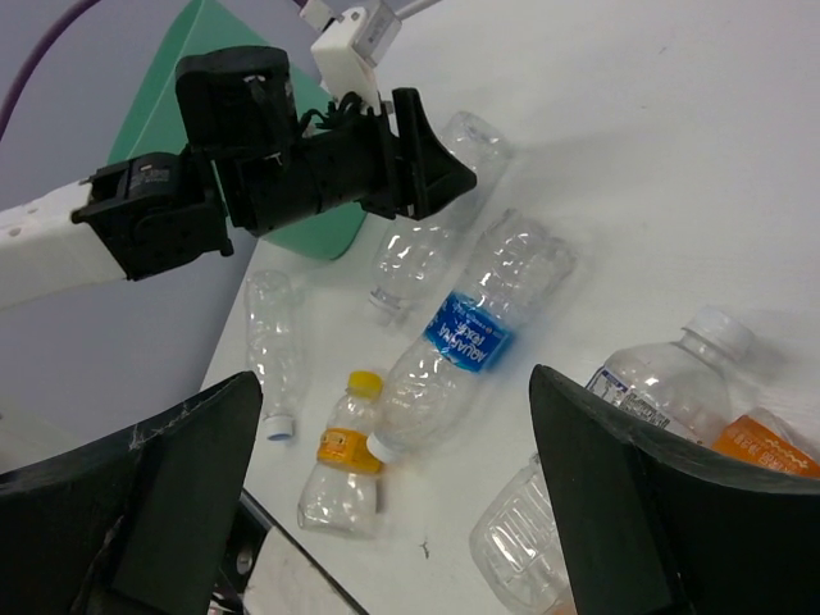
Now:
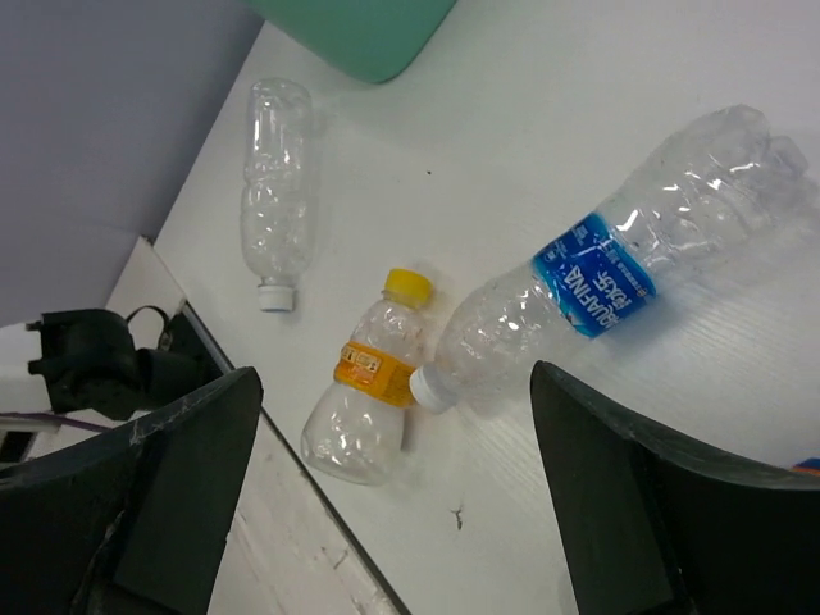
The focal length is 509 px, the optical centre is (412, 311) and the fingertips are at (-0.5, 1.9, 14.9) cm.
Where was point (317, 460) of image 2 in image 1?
[310, 526]
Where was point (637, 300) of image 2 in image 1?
[488, 336]
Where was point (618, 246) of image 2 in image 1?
[463, 304]
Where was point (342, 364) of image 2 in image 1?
[322, 446]
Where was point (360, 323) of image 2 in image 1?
[332, 415]
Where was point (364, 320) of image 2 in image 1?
[334, 412]
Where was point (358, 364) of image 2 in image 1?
[331, 441]
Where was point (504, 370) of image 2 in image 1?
[426, 414]
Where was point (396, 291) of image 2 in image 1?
[355, 387]
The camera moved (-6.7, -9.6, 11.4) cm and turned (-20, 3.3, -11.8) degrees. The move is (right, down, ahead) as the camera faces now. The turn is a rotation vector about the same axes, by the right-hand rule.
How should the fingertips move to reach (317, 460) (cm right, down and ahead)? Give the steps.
Same point in image 1: (310, 526)
Lens distortion: small
Without the rotation = (310, 526) rotated by (20, -3.3, 11.8) degrees = (266, 313)
Disparity in y = 313 - 460 = -147 px
Pixels from centre = 313 - 311 = 2 px
Depth = (focal length × move down - pixels from centre × move ahead) / disparity = (509 × (-9.6) - 2 × 11.4) / (-147) = (-4886.4 - 22.8) / (-147) = -4909.2 / (-147) = 33.4 cm
Right of the camera = (x - centre x) × depth / focal length = (317 - 412) × 33.4 / 509 = -6.2 cm
Down from the camera = (y - centre y) × depth / focal length = (460 - 311) × 33.4 / 509 = 9.8 cm
Offset = (right, down, depth) - fingertips = (-6.2, 9.8, 33.4) - (-0.5, 1.9, 14.9) = (-5.7, 7.9, 18.5) cm
Between the fingers? no
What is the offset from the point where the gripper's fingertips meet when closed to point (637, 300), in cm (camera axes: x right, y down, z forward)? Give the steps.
Same point in image 1: (488, 336)
Lens distortion: small
Without the rotation = (488, 336) rotated by (20, -3.3, 11.8) degrees = (472, 168)
Disparity in x = 472 - 637 = -165 px
Pixels from centre = 472 - 412 = 60 px
Depth = (focal length × move right - pixels from centre × move ahead) / disparity = (509 × (-6.7) - 60 × 11.4) / (-165) = (-3410.3 - 684) / (-165) = -4094.3 / (-165) = 24.8 cm
Right of the camera = (x - centre x) × depth / focal length = (637 - 412) × 24.8 / 509 = 11.0 cm
Down from the camera = (y - centre y) × depth / focal length = (300 - 311) × 24.8 / 509 = -0.5 cm
Offset = (right, down, depth) - fingertips = (11.0, -0.5, 24.8) - (-0.5, 1.9, 14.9) = (11.5, -2.4, 9.9) cm
Between the fingers? no
